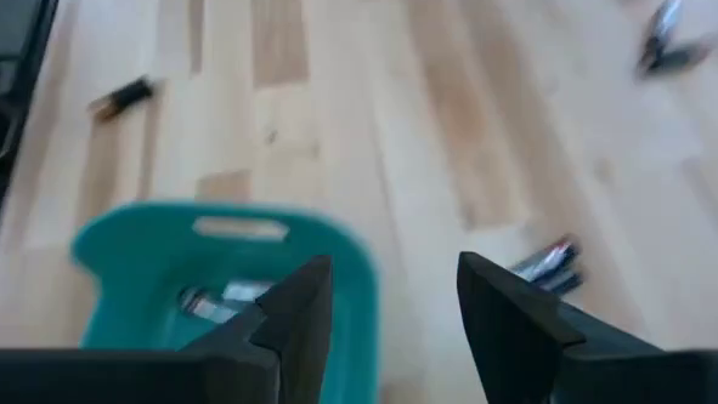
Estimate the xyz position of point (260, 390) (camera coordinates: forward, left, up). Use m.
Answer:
(0.053, 0.013, -0.026)

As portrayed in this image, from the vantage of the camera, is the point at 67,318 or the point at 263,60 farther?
the point at 263,60

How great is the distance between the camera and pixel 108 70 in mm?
331

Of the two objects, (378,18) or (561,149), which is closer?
(561,149)

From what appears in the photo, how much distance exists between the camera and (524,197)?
0.261m

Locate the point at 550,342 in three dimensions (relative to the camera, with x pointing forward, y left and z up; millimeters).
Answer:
(61, -30, -22)

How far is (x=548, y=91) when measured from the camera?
0.296 metres

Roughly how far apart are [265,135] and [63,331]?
18.1 centimetres

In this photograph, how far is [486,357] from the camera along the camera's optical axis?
86 mm

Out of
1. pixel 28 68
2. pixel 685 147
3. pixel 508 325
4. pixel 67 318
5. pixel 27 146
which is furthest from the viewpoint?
pixel 28 68

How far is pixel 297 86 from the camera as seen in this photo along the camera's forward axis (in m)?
0.311

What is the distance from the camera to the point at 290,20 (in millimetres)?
344

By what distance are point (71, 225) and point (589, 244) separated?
34.7cm

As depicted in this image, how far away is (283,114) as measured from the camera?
300mm

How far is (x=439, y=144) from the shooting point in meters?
0.282

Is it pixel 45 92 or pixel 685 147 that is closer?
pixel 685 147

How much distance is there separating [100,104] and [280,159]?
15.5cm

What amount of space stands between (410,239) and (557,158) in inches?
4.70

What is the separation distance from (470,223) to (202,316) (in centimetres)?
17.5

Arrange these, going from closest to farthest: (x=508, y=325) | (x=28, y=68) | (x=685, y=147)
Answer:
(x=508, y=325) < (x=685, y=147) < (x=28, y=68)

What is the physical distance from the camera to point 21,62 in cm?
33.3

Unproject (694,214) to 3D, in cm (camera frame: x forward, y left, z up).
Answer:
(25.1, -21.5, -0.8)

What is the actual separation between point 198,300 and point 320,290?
17.7cm
